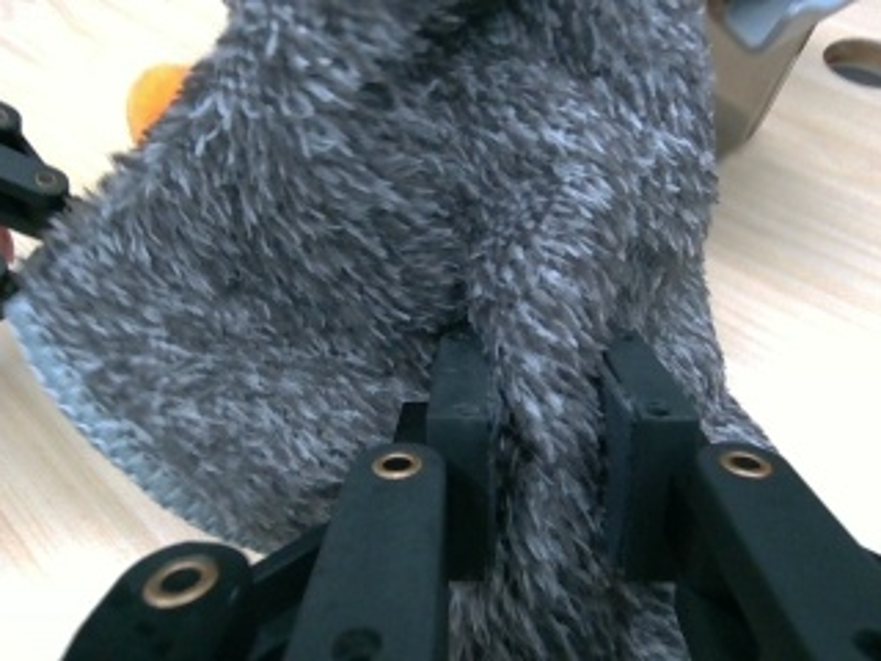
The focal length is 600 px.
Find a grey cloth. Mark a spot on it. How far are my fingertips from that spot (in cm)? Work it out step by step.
Where the fingertips would meet: at (530, 364), depth ≈ 11.2 cm
Grey cloth: at (428, 166), depth ≈ 9.4 cm
Forward = object depth − fingertip depth = 9.4 − 11.2 = -1.8 cm
Right of the fingertips ≈ -1.8 cm
Down from the fingertips ≈ -3.2 cm
Total distance = √(forward² + right² + down²) = √((-1.8)² + (-1.8)² + (-3.2)²) = 4.1 cm
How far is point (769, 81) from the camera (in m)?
0.258
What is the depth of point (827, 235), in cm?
26.2
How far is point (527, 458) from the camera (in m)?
0.084
